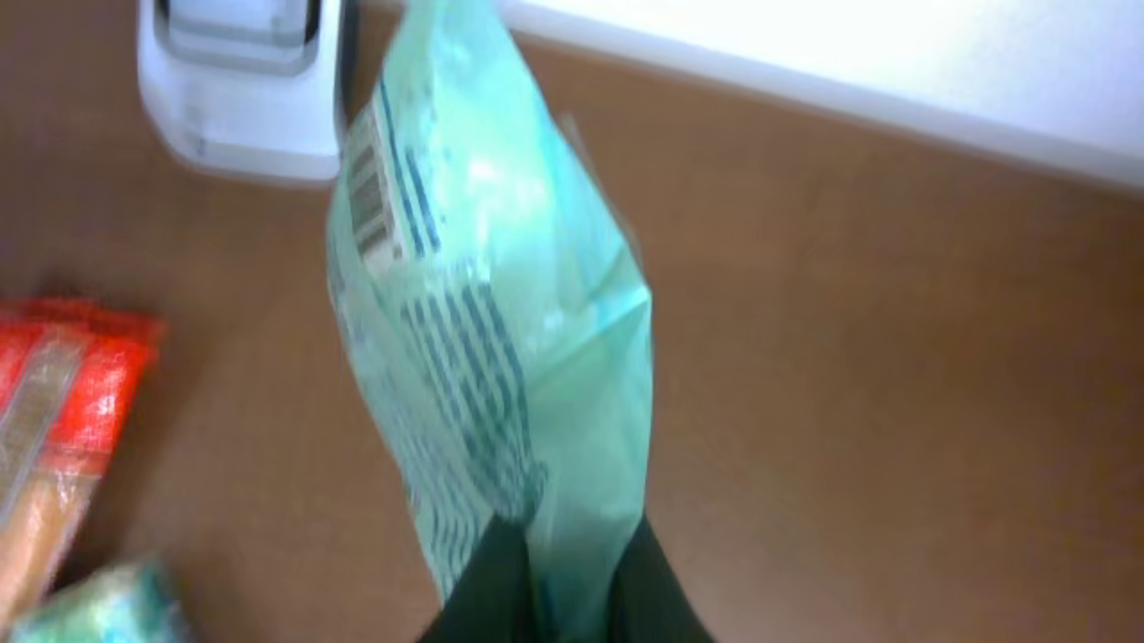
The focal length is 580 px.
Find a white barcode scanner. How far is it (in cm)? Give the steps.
Position in the image: (247, 59)
Endpoints: (142, 91), (342, 91)
Size in pixels = 342 - 142 = 200 px
True size: about 9.8 cm
Distance = focal length * true size / size in pixels = 580 * 9.8 / 200 = 28.4 cm
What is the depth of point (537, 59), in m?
0.362
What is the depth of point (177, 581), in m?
0.273
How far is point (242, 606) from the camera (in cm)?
27.5
